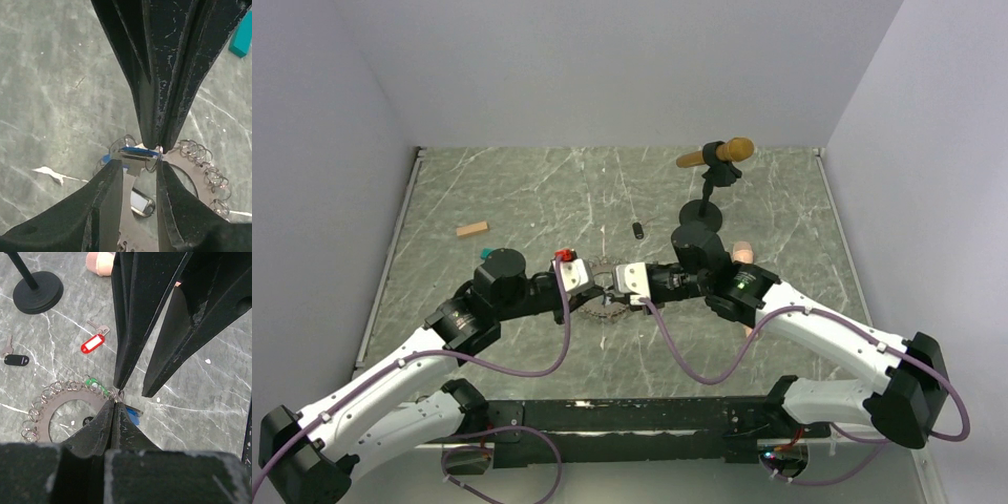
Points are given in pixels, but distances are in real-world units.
point <1, 95> ↔ point <166, 22> distance ... 276 mm
farther target (point <116, 201>, point <226, 215>) ... point <226, 215>
point <48, 133> depth from viewpoint ... 354 mm
farther one between point <107, 88> and point <183, 87> ... point <107, 88>
farther of point <1, 95> and point <166, 22> ... point <1, 95>
direct distance point <116, 201>–point <226, 215> ... 307 mm
direct distance point <183, 87>–point <107, 88> ... 265 mm
